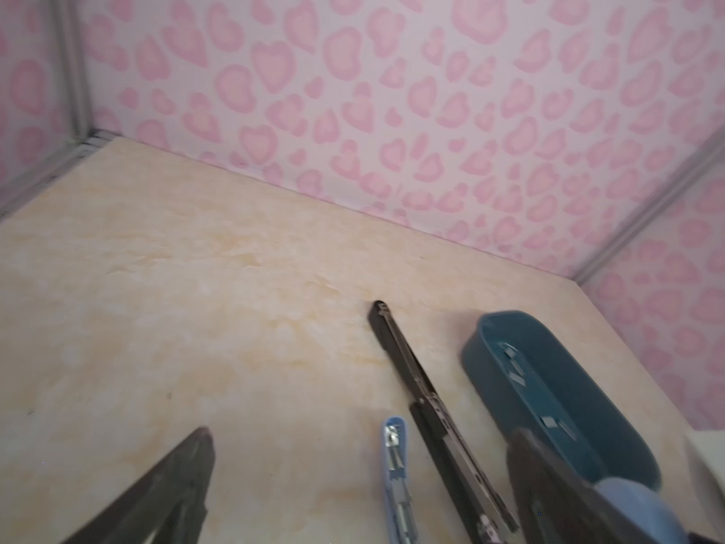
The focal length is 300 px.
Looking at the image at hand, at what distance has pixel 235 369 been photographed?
0.326 m

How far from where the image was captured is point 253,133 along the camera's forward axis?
0.579 metres

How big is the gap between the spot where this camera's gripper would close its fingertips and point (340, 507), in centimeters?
23.7

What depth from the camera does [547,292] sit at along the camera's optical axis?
742mm

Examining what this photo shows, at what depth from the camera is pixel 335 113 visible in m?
0.572

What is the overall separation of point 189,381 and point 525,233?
78.9cm

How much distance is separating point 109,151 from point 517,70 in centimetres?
72.0

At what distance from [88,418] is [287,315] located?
20.9cm

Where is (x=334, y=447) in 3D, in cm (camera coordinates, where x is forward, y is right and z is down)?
(31.1, -2.9, 16.7)

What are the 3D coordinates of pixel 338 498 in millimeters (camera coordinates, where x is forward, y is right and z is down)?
(281, -22, 196)

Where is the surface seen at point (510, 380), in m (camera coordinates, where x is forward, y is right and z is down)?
(0.379, 0.182, 0.125)

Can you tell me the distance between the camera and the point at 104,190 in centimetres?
43.0

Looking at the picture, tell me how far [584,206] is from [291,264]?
2.387 feet

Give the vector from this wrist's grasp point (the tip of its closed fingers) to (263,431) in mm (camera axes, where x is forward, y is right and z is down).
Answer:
(201, -94, 95)

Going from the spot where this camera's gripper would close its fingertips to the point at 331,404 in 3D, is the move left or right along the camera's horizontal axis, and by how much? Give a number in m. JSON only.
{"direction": "left", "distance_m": 0.032}

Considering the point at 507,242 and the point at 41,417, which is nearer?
the point at 41,417

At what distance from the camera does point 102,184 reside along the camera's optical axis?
43.8 centimetres

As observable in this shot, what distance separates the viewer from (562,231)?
79.5 cm

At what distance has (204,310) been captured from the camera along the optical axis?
360 millimetres

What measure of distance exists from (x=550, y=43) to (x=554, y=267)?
0.534 meters

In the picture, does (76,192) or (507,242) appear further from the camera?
(507,242)

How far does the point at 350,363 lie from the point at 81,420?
0.848ft

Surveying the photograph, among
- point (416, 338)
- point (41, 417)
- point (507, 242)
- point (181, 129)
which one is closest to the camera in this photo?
point (41, 417)

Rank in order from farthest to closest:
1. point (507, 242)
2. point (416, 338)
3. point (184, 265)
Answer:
point (507, 242), point (416, 338), point (184, 265)

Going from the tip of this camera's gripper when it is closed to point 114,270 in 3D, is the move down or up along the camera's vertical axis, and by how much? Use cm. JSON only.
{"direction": "up", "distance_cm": 5.2}

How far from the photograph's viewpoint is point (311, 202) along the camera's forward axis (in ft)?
2.029

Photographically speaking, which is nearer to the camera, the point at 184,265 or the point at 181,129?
the point at 184,265
